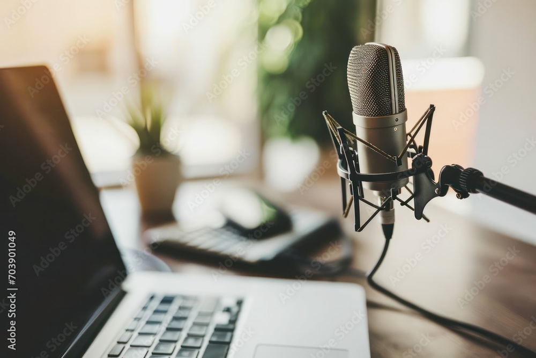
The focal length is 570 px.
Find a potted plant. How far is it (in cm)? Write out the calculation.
Location: (152, 155)
Edges: (143, 85), (159, 212)
Size in the image = √((159 - 143)² + (212 - 85)²) = 128 px
True size ≈ 21.7 cm
Depth = focal length × true size / size in the image = 570 × 21.7 / 128 = 96.6 cm
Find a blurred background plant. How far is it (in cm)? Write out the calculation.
Location: (148, 118)
Edges: (146, 82), (149, 154)
Size in the image = √((149 - 146)² + (154 - 82)²) = 72 px
True size ≈ 12.3 cm
Depth = focal length × true size / size in the image = 570 × 12.3 / 72 = 97.4 cm
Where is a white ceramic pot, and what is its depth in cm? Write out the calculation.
Location: (156, 181)
Edges: (155, 212), (157, 155)
Size in the image = √((157 - 155)² + (212 - 155)²) = 57 px
True size ≈ 9.5 cm
Depth = focal length × true size / size in the image = 570 × 9.5 / 57 = 95.0 cm
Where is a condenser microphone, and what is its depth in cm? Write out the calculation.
Location: (379, 118)
Edges: (371, 42), (389, 237)
Size in the image = √((389 - 371)² + (237 - 42)²) = 196 px
True size ≈ 19.9 cm
Depth = focal length × true size / size in the image = 570 × 19.9 / 196 = 57.9 cm
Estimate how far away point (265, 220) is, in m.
0.85
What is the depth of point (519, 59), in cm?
89.2
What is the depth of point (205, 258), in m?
0.80
